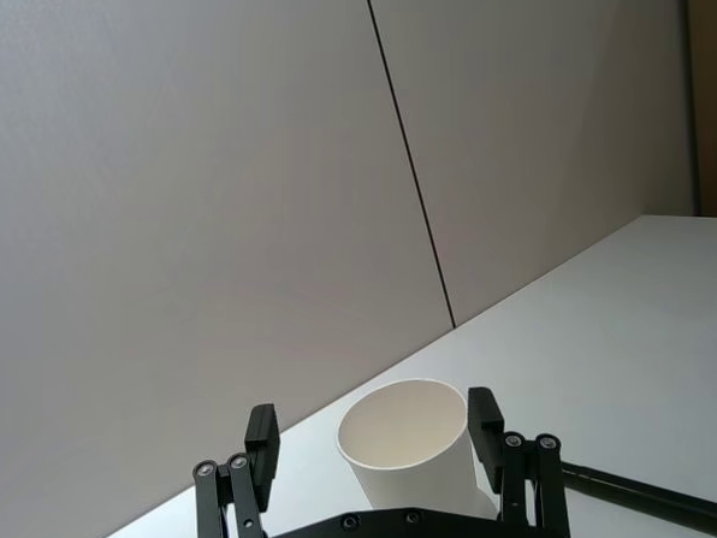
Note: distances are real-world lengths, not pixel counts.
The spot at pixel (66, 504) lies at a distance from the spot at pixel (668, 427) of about 52.3 cm.
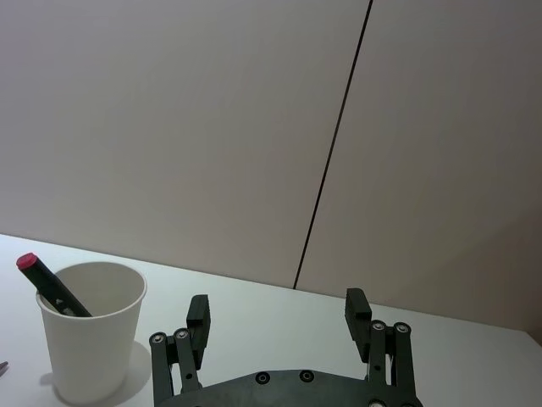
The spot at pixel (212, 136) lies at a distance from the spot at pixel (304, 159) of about 13.7 cm.
